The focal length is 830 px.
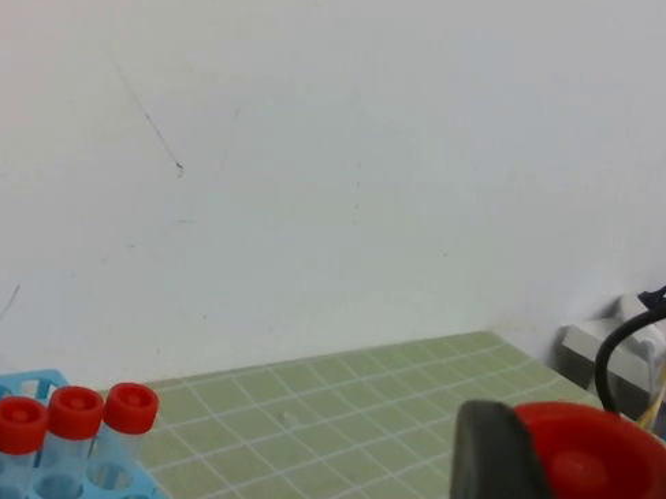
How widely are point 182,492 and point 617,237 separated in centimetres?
78.1

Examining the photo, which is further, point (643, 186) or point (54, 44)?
point (643, 186)

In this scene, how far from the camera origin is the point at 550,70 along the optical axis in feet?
2.870

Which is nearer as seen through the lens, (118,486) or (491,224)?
(118,486)

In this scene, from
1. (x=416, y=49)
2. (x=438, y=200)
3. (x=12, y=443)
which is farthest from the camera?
(x=438, y=200)

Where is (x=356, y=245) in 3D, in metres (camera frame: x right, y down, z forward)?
(0.022, -0.004, 0.788)

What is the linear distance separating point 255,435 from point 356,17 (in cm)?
34.3

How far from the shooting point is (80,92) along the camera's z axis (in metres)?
0.533

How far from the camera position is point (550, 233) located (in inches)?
40.23

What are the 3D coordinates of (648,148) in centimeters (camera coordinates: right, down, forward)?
(40.4, -13.0, 109.2)

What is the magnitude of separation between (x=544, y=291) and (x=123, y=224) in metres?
0.645

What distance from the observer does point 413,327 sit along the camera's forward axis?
91.5cm

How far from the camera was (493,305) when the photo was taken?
1.010 metres

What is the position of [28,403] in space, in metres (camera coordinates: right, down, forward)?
(-0.162, 0.082, 0.438)

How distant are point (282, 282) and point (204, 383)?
112 mm

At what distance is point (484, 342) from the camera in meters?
1.027

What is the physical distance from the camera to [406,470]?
0.686m

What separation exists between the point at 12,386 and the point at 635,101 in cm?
79.0

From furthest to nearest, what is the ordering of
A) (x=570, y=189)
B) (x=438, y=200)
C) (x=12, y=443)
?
(x=570, y=189) > (x=438, y=200) > (x=12, y=443)

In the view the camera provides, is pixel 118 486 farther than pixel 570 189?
No

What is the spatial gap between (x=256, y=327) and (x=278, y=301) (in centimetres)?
3.1

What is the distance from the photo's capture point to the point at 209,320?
2.302 feet

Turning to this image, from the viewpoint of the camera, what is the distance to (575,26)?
870 mm
